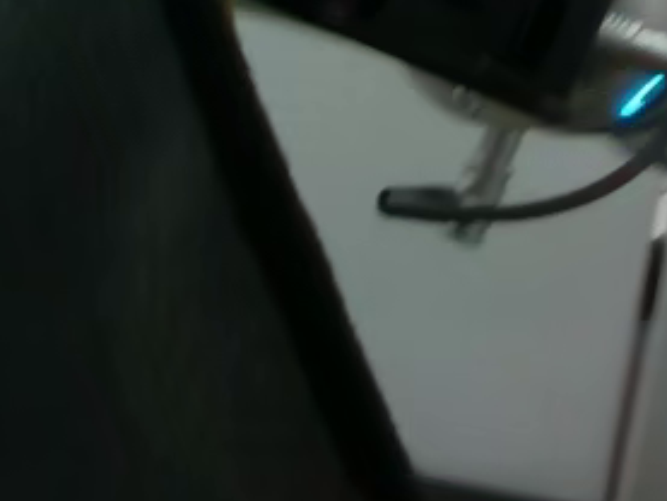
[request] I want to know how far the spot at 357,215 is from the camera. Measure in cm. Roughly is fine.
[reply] 74 centimeters
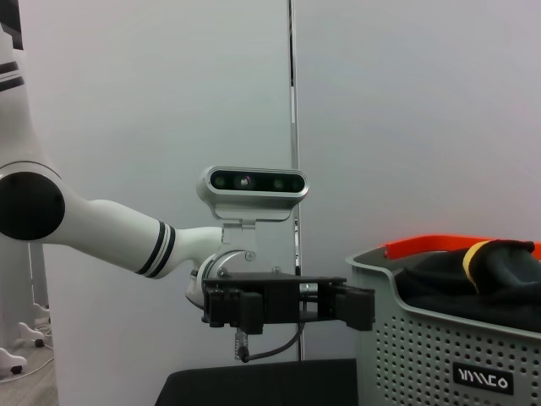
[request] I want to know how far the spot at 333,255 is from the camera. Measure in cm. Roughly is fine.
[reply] 76 centimeters
